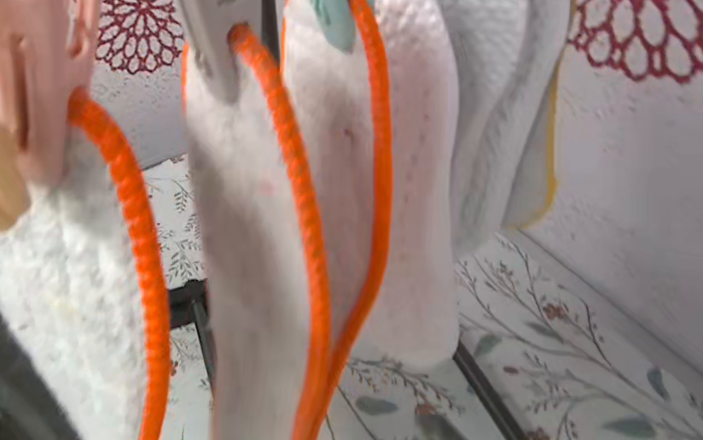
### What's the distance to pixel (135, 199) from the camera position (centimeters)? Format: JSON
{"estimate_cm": 10.7}

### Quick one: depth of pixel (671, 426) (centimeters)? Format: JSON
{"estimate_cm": 48.7}

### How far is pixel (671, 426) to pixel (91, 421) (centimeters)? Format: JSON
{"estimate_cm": 44.3}

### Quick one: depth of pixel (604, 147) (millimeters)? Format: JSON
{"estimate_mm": 532}

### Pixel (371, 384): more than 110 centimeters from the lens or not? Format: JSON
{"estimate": false}

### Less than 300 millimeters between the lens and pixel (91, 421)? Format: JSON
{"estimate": true}

